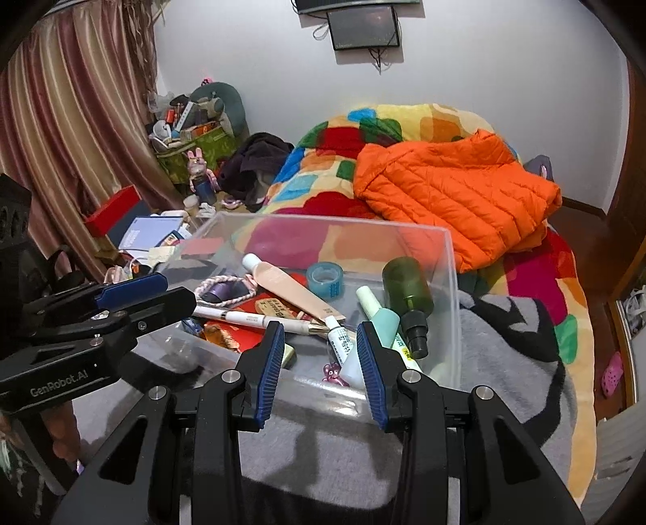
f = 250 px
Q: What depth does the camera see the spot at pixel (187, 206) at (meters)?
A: Around 0.985 m.
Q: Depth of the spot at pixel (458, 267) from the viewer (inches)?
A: Around 14.0 in.
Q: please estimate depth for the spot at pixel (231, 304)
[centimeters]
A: Around 24.0 cm.
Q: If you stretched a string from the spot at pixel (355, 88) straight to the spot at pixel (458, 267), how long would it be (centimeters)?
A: Around 147.8 cm.
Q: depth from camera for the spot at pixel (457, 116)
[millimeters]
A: Around 614 mm.
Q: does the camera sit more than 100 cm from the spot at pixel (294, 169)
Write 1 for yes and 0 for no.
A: 0
